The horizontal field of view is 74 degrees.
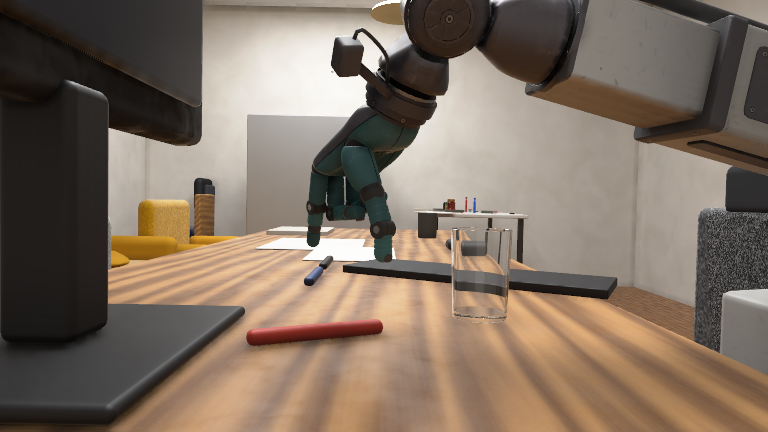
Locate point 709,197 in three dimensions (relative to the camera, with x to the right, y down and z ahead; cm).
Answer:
(270.3, -15.4, 421.9)

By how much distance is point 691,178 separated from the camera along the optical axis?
14.667 feet

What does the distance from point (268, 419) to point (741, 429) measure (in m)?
0.28

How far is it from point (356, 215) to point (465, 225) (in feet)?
16.48

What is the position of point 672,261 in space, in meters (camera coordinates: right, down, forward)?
(2.691, 0.424, 4.738)

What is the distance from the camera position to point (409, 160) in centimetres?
540.5

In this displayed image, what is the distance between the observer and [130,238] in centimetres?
316.5

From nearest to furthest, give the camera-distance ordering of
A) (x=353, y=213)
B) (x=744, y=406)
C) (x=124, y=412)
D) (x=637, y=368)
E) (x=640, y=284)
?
(x=124, y=412), (x=744, y=406), (x=637, y=368), (x=353, y=213), (x=640, y=284)

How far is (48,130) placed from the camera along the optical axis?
38.8 centimetres

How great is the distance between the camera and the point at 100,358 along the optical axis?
0.37m

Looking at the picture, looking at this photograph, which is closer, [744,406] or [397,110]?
[744,406]

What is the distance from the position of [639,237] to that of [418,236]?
437.7cm

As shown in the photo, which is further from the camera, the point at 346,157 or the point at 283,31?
the point at 283,31

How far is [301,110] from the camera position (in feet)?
17.68

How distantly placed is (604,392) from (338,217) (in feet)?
0.93

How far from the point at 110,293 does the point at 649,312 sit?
14.280ft

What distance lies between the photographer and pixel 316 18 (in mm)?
5359

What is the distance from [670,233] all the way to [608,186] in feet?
2.80

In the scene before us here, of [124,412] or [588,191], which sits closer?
[124,412]

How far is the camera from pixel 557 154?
540.7 cm

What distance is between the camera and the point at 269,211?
441.9cm

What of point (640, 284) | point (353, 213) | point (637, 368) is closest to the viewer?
point (637, 368)

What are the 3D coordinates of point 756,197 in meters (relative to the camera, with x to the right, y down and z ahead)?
(0.789, -0.039, 1.076)
